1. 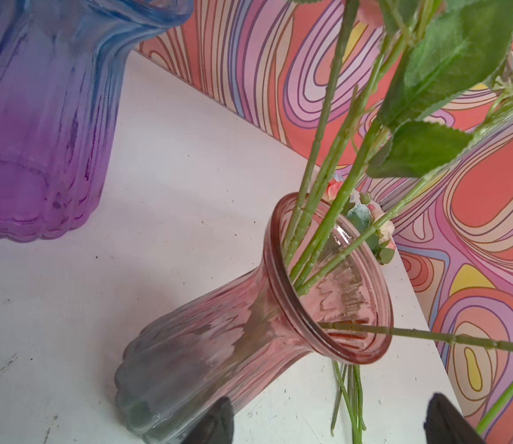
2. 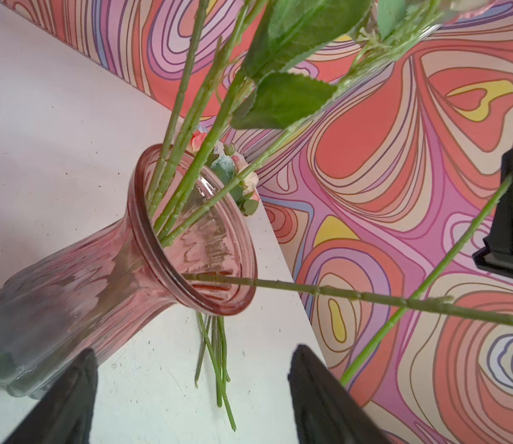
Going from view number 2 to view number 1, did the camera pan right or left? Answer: left
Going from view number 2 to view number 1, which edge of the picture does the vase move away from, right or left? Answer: left
